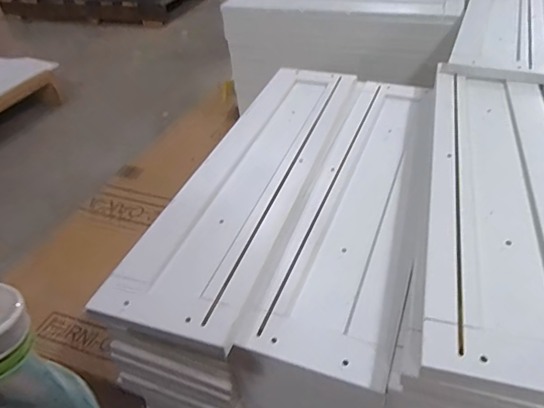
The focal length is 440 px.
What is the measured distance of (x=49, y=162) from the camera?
1264mm

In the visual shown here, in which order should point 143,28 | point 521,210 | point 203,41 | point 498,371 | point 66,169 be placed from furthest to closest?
point 143,28 → point 203,41 → point 66,169 → point 521,210 → point 498,371

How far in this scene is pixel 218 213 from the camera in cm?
50.6

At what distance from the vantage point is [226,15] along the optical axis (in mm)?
1019

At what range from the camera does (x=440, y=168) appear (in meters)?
0.48

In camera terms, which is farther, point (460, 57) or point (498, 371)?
point (460, 57)

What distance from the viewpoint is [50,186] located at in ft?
3.98

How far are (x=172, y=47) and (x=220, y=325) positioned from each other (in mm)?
1870

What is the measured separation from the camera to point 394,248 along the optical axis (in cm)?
45.8

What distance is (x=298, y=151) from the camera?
582 mm

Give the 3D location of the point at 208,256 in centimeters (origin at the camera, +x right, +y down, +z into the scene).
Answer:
(-6.5, 5.3, 45.8)

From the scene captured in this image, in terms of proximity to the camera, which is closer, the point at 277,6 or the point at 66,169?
the point at 277,6

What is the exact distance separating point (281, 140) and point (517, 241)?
0.33 m

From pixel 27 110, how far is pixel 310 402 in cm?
150.5

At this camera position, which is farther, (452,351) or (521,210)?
(521,210)

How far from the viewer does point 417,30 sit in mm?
908

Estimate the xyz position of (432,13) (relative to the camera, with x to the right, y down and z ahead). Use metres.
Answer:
(0.347, -0.411, 0.915)

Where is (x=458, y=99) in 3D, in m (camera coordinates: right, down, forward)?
(0.264, -0.148, 0.603)

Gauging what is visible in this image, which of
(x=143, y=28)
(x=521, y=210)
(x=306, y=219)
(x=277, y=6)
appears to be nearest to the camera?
(x=521, y=210)

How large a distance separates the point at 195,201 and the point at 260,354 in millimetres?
205

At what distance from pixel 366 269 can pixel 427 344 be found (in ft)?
0.42

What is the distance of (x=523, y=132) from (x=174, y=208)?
1.420ft

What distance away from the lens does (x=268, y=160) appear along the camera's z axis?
0.58 meters
